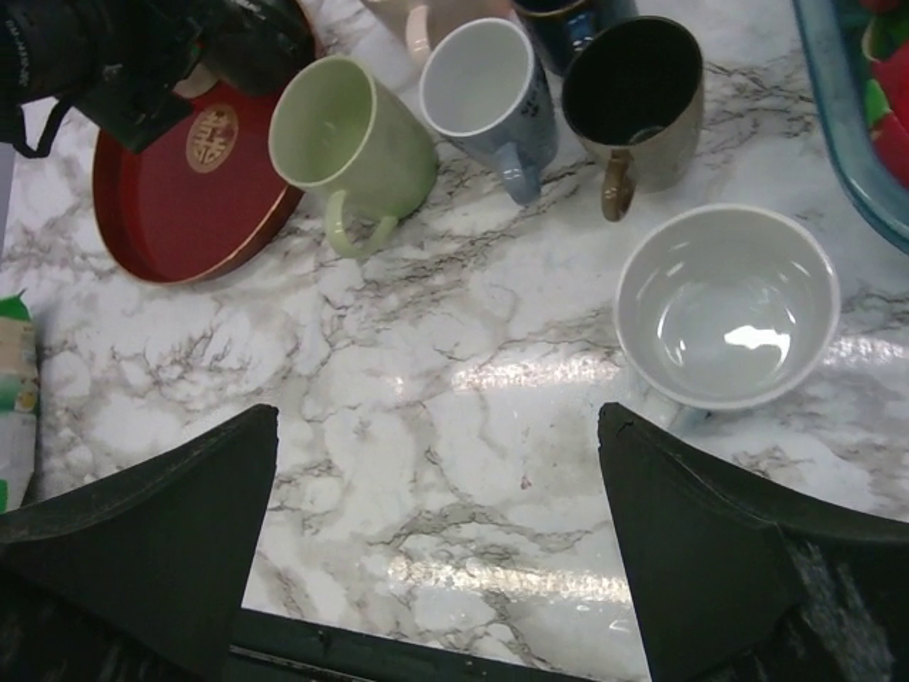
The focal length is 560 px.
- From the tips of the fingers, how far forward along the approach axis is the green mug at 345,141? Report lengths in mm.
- Roughly 285 mm ahead of the tips.
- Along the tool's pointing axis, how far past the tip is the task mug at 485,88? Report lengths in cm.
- 24.8 cm along the approach axis.
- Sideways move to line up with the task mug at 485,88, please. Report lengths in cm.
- Something like 2.4 cm to the right.
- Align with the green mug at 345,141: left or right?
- Left, that's it.
